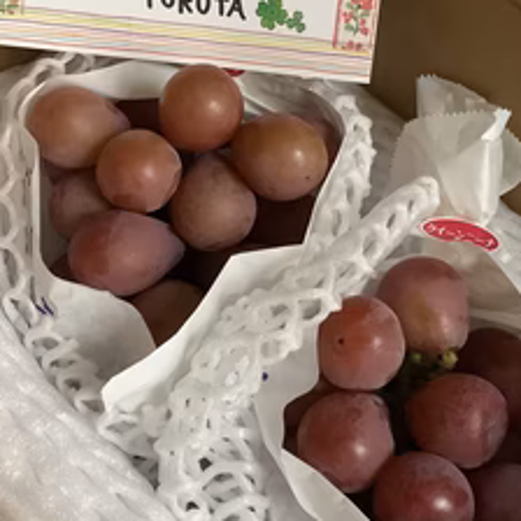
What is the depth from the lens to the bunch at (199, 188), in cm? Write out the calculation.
Opposite edges: (30, 135), (336, 135)
Real size across the line of sight ~ 12.0 cm
Apparent size = 336 - 30 = 306 px
Focal length ~ 830 px
Distance from the camera = focal length * real size / apparent size = 830 * 12.0 / 306 = 32.5 cm
